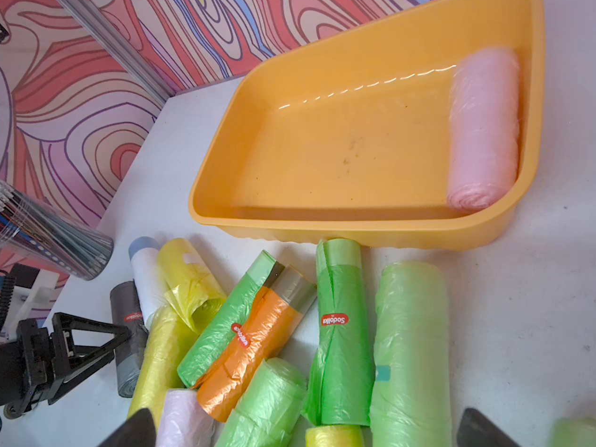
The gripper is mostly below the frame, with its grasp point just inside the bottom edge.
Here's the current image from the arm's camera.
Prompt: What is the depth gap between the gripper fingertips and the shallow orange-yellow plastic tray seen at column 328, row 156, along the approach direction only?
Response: The shallow orange-yellow plastic tray seen at column 328, row 156: 35.0 cm.

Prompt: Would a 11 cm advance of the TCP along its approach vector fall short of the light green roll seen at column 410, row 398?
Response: nope

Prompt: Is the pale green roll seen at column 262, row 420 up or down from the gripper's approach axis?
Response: For pointing at the pale green roll seen at column 262, row 420, the required vertical shift in the gripper's own frame is down.

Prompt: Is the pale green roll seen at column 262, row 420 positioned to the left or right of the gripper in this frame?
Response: Left, as far as I can tell.

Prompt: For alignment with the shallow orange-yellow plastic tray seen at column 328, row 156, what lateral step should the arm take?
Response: 2.6 cm right, approximately.

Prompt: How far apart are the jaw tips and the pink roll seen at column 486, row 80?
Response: My estimate: 31.2 cm.

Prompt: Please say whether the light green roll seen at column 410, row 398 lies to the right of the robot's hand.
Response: yep

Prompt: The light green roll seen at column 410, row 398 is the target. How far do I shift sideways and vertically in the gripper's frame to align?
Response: Aligning the claw with the light green roll seen at column 410, row 398 in the gripper's own frame takes 6.9 cm right and 9.1 cm down.

